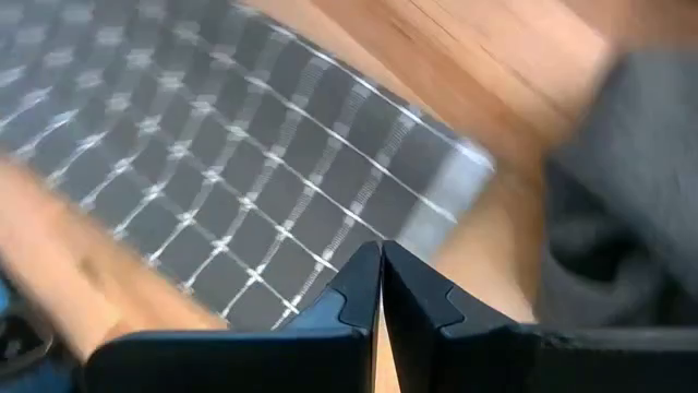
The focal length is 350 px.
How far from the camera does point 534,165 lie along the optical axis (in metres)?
0.187

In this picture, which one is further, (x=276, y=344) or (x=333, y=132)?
(x=333, y=132)

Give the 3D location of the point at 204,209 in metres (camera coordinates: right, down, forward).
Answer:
(-0.096, 0.008, 0.235)

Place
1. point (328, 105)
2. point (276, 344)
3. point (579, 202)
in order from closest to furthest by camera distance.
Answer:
1. point (276, 344)
2. point (579, 202)
3. point (328, 105)

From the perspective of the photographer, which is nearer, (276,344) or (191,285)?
(276,344)

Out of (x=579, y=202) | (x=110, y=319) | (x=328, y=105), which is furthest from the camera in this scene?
(x=110, y=319)

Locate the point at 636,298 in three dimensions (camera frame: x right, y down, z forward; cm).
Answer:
(13.9, 4.9, 16.9)

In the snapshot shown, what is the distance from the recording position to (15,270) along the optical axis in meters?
0.278

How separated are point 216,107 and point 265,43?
5.1 centimetres

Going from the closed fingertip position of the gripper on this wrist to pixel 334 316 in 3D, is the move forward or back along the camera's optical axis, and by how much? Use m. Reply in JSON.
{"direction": "back", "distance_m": 0.048}

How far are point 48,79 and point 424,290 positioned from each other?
1.036 feet

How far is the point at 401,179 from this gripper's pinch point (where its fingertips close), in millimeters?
101

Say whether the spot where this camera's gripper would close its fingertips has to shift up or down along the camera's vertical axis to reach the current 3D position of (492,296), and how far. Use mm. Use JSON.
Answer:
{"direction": "down", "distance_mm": 37}

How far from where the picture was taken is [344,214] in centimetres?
21.4

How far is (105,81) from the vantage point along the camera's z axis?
244 mm

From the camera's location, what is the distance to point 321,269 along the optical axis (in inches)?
8.67

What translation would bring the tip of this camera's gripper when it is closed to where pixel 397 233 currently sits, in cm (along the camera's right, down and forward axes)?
(1.8, 0.2, 9.8)

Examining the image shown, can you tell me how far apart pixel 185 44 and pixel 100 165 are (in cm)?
10.8

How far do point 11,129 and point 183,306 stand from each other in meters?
0.193

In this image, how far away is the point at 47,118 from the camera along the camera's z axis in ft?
0.847

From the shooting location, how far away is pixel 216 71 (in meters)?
0.224

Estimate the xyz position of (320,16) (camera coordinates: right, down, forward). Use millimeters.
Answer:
(-17, -106, 206)

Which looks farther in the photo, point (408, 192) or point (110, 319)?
point (110, 319)

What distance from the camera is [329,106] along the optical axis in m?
0.209

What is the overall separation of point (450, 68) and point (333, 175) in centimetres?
8.9

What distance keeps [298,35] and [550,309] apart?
0.687 feet

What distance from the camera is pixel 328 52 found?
0.206 meters
